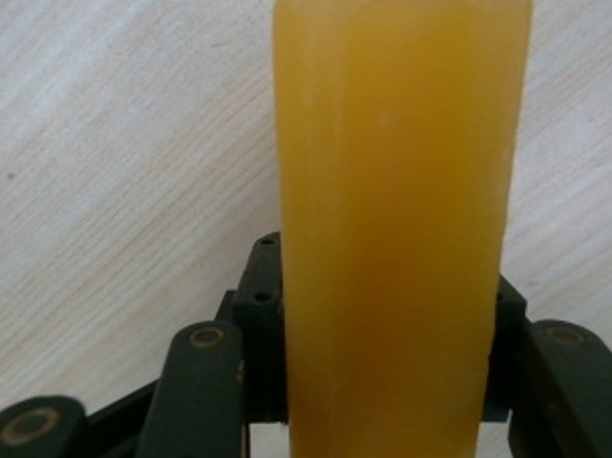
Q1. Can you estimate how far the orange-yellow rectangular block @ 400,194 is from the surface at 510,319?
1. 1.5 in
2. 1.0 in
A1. 1.

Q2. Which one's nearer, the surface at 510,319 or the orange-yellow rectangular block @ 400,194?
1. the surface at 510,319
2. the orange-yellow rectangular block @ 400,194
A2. 2.

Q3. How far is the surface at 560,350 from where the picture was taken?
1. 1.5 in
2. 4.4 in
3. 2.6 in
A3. 3.

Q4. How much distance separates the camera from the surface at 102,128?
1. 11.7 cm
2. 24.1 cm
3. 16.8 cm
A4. 1.

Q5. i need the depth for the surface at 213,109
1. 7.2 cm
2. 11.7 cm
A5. 2.

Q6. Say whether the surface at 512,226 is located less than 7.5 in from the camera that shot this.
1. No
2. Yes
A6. 2.

